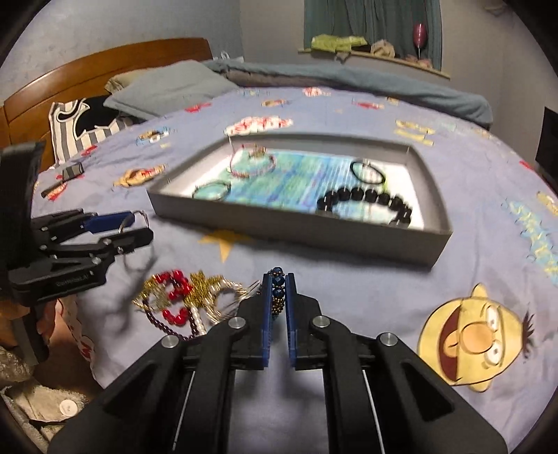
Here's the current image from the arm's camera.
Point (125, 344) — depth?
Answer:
approx. 14 cm
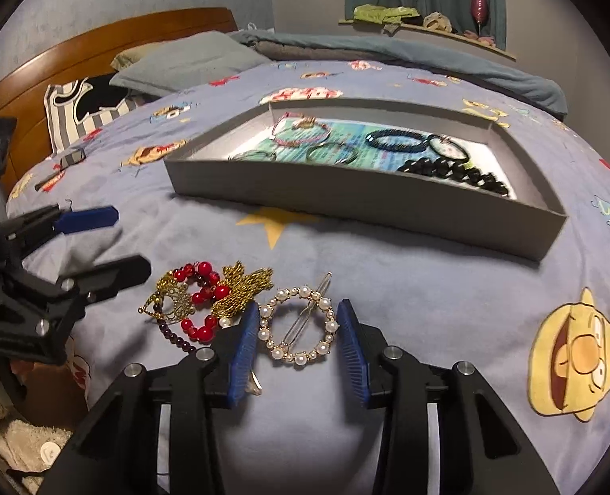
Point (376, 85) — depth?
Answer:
approx. 48 cm
